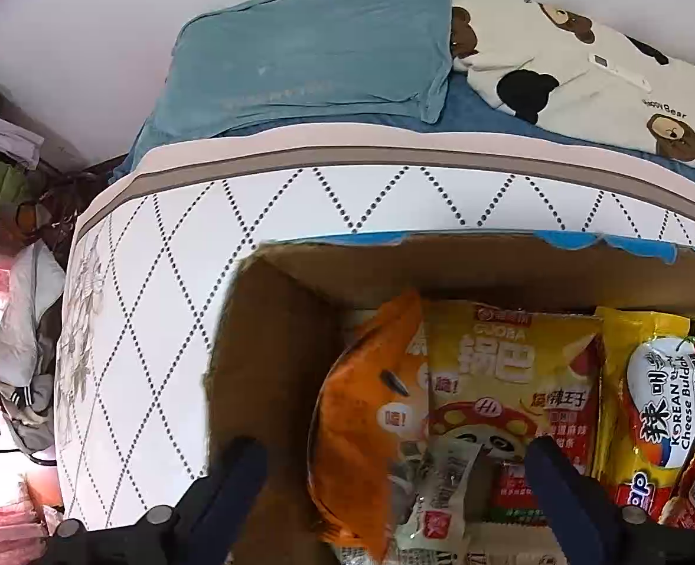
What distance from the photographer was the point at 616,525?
51mm

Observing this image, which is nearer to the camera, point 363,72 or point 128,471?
point 128,471

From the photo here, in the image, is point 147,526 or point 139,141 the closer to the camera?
point 147,526

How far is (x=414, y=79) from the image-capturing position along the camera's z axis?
0.67m

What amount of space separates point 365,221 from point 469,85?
2.072 feet

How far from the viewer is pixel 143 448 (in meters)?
0.22

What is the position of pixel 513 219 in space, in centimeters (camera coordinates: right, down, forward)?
(8.7, -3.6, 18.0)

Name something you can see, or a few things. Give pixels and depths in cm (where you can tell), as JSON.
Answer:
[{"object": "open cardboard box", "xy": [250, 339], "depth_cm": 11.3}, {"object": "blue pillow", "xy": [308, 49], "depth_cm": 69.7}, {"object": "white quilted mattress", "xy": [155, 304]}, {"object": "orange packet", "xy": [362, 427], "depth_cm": 12.5}, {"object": "bear-print pillow", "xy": [627, 91], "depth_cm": 55.8}]

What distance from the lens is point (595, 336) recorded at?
0.529ft

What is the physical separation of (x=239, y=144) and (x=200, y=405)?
187 mm

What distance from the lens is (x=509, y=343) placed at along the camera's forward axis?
0.532 feet

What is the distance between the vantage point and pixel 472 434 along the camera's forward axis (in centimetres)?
15.4

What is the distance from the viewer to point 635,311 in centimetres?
15.6

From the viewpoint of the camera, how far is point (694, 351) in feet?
0.45

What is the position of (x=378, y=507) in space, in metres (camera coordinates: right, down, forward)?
(0.010, 0.086, 0.122)

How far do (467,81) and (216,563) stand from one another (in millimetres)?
807

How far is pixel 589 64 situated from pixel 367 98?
0.51m
